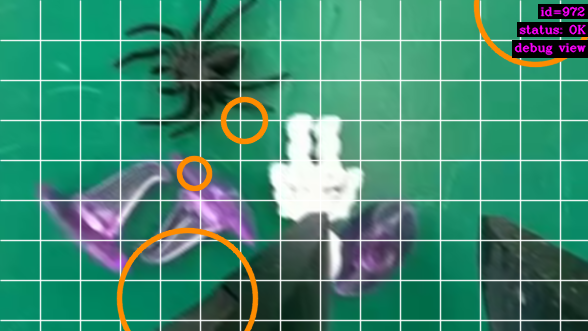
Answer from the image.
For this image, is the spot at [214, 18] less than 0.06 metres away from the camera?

no

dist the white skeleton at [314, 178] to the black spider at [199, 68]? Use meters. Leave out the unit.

0.034

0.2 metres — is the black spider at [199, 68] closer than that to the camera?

yes

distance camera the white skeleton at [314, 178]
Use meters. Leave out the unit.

0.119

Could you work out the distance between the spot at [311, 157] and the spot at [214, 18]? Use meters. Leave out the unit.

0.038

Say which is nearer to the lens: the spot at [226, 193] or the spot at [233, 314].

spot at [233, 314]

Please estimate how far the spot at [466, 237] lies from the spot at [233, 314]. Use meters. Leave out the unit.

0.075

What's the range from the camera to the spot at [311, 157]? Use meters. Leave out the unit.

0.122

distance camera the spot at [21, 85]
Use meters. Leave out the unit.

0.121

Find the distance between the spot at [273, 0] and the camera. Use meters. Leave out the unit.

0.127

